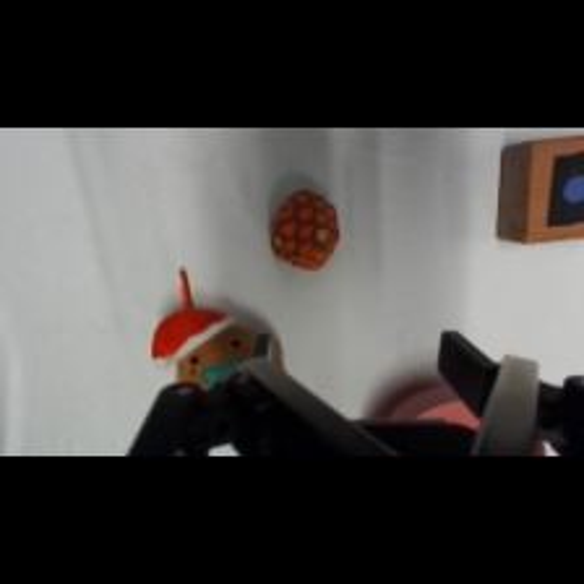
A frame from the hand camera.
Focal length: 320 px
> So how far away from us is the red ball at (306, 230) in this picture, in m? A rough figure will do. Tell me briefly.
The distance from the camera to the red ball at (306, 230) is 0.26 meters.
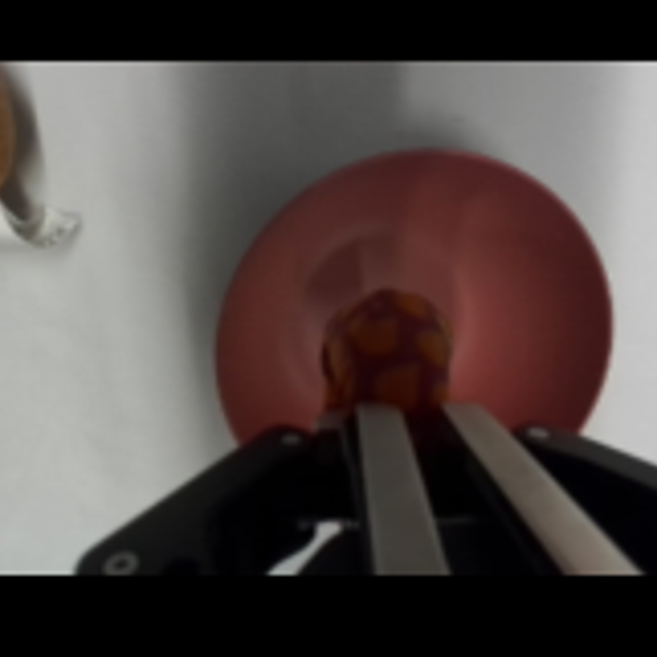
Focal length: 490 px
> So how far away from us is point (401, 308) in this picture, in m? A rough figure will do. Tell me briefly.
The distance from the camera to point (401, 308) is 0.14 meters.
